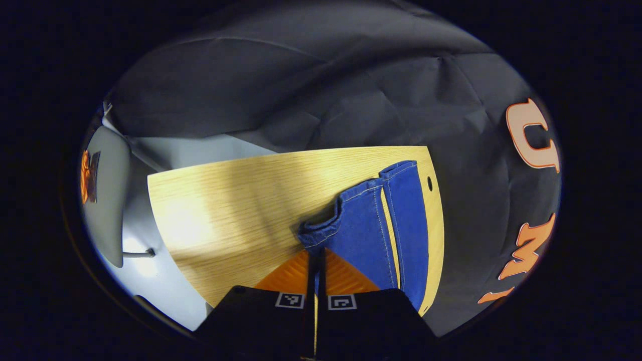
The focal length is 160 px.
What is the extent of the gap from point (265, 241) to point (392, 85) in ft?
2.380

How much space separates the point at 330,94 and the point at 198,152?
0.763m

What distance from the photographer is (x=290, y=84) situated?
1.543 feet

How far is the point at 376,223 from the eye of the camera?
22.5cm

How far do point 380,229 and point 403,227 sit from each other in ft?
0.323

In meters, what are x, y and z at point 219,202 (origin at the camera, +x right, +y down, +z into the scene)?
(-0.082, 0.017, 0.113)

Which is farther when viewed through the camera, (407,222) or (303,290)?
(407,222)

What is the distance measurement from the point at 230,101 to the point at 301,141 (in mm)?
498

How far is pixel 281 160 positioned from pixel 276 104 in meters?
0.592

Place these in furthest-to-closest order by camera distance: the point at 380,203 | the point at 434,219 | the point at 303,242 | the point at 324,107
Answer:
the point at 324,107 → the point at 434,219 → the point at 380,203 → the point at 303,242

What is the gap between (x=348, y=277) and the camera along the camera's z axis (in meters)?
0.090

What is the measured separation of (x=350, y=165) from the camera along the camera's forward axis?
21.5 cm

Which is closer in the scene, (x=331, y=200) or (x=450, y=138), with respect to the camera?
(x=331, y=200)

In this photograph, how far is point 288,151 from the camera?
97.5 cm

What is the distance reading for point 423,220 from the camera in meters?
0.365

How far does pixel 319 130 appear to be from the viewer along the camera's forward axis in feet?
2.579

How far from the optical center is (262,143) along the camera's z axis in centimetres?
88.8

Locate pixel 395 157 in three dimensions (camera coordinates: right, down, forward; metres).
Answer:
(0.165, -0.065, 0.316)

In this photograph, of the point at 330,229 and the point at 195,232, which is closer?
the point at 195,232

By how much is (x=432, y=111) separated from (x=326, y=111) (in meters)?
0.491

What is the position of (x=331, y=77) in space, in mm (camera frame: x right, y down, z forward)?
(44, -449, 471)

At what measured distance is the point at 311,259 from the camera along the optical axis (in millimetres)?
120

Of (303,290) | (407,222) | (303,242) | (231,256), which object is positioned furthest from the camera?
(407,222)
